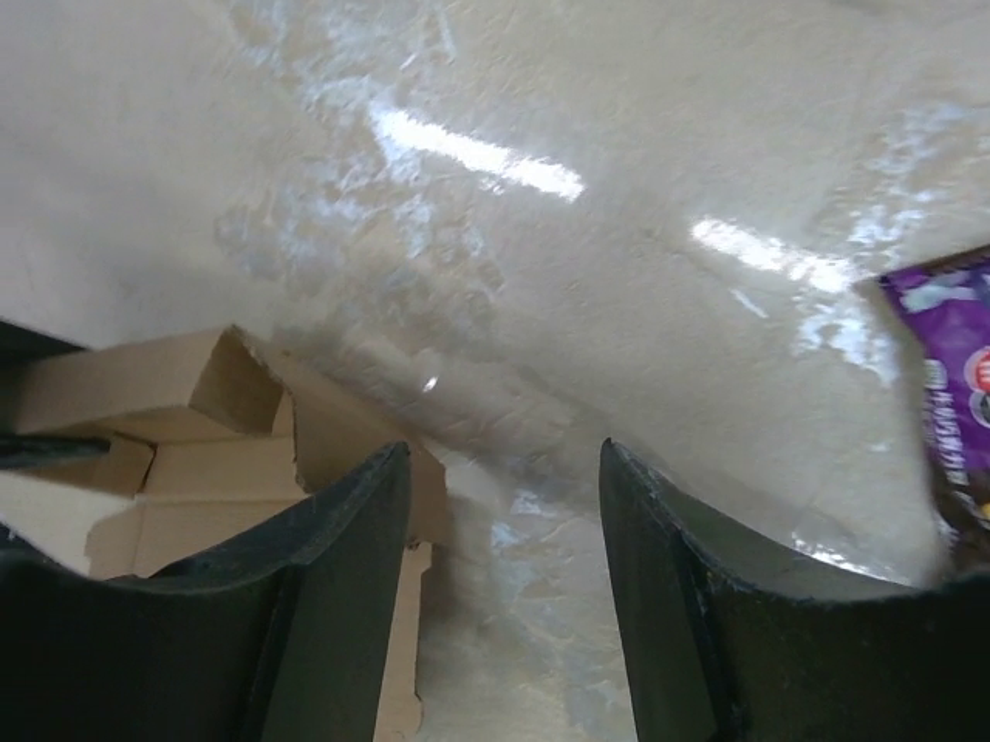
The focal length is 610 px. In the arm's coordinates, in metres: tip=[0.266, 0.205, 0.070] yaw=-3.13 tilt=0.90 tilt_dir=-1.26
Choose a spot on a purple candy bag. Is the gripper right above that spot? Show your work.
Purple candy bag: at (939, 297)
Going straight down, the gripper lands at: (561, 429)
Error right in the picture ≈ 0.100 m
Error up in the picture ≈ 0.039 m
Picture right, in the arm's axes = (cos(yaw), sin(yaw)) = (cos(-3.13), sin(-3.13)) = (-1.000, -0.012)
Picture up, in the arm's axes = (-sin(yaw), cos(yaw)) = (0.012, -1.000)
Move = error right · picture right + error up · picture up = 0.100 · (-1.000, -0.012) + 0.039 · (0.012, -1.000) = (-0.100, -0.040) m
New position = tip + move = (0.266, 0.205) + (-0.100, -0.040) = (0.166, 0.165) m
Length of the move = √((-0.100)² + (-0.040)²) = 0.108 m
Lined up (within 0.02 m)? 0.108 ≥ 0.02, so no
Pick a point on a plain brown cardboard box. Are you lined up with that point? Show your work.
Plain brown cardboard box: at (221, 459)
Going straight down, the gripper lands at: (561, 429)
Error right in the picture ≈ -0.141 m
Error up in the picture ≈ -0.017 m
Picture right, in the arm's axes = (cos(yaw), sin(yaw)) = (cos(-3.13), sin(-3.13)) = (-1.000, -0.012)
Picture up, in the arm's axes = (-sin(yaw), cos(yaw)) = (0.012, -1.000)
Move = error right · picture right + error up · picture up = -0.141 · (-1.000, -0.012) + (-0.017) · (0.012, -1.000) = (0.141, 0.019) m
New position = tip + move = (0.266, 0.205) + (0.141, 0.019) = (0.407, 0.224) m
Length of the move = √(0.141² + 0.019²) = 0.142 m
Lined up (within 0.02 m)? 0.142 ≥ 0.02, so no
